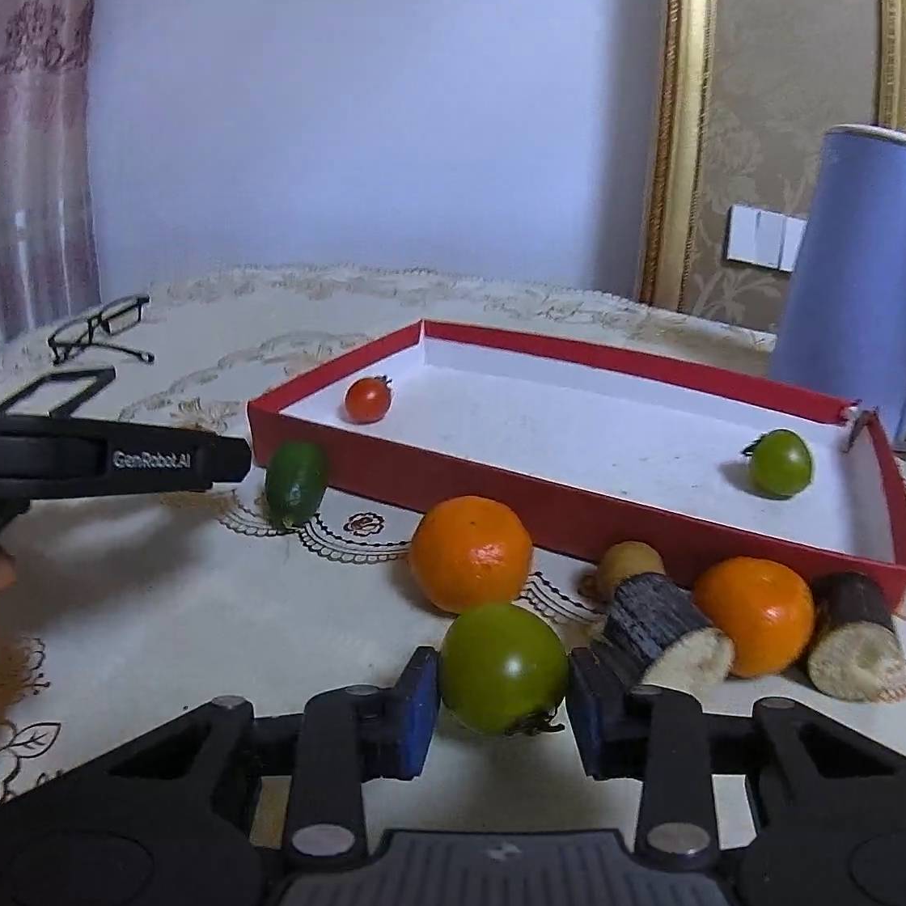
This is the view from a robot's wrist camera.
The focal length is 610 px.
If the photo were cut along a vertical line running between the blue kettle and the small green oval fruit seen at (x=295, y=469), which piece would hold the small green oval fruit seen at (x=295, y=469), the right or left one?

Left

After flipping this image so left swaps with right, is the tray seen at (x=605, y=447) on the left or right?

Left

If the photo were rotated 360 degrees, which side would the blue kettle end up on, left or right?

Right

For someone looking through this camera's viewfinder, is the small green oval fruit seen at (x=295, y=469) on their right or left?

Left

Pulled directly away from the camera, would the green round fruit seen at (x=501, y=677) lead the way ahead of the small green oval fruit seen at (x=295, y=469)?

No

